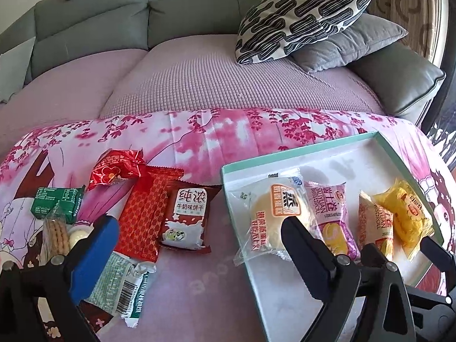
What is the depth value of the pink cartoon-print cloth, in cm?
29 cm
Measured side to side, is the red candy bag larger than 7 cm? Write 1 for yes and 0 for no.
0
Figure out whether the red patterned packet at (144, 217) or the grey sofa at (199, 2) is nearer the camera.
the red patterned packet
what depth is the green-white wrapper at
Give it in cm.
14 cm
